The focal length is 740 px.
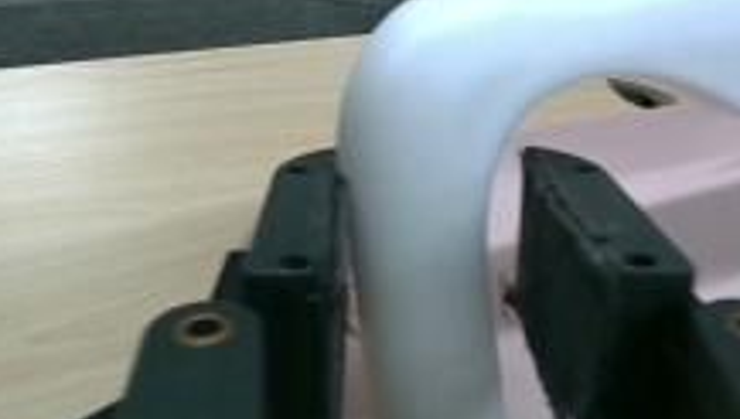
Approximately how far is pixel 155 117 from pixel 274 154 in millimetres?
64

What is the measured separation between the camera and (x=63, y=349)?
0.277 meters

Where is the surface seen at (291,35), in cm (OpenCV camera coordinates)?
(-16.4, -36.4, 152.5)

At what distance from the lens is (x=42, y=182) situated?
0.329 meters

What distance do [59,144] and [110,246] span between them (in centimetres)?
6.8

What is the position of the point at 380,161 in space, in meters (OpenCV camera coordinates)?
(0.001, -0.006, 0.094)

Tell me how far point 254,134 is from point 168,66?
70 mm

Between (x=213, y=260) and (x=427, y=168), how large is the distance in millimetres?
238

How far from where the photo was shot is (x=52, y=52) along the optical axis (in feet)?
4.404

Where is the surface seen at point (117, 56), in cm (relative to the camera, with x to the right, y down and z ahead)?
(-47.3, -28.9, 137.2)

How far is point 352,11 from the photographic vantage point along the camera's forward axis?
1634 mm

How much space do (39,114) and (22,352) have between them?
5.28 inches

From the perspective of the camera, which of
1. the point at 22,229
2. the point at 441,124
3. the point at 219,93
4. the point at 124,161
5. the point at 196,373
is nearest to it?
the point at 196,373

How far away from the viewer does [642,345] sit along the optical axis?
0.074 m

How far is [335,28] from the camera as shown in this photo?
1.578 meters

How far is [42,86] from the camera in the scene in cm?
37.2

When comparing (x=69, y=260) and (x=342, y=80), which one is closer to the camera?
(x=69, y=260)

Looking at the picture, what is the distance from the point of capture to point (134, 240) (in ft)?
1.041

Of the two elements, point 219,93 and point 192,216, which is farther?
point 219,93

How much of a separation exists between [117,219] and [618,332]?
11.13 inches

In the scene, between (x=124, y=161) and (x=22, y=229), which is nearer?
(x=22, y=229)

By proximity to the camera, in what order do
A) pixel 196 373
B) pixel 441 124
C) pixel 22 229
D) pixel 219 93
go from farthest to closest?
pixel 219 93
pixel 22 229
pixel 441 124
pixel 196 373

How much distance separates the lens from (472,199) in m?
0.097
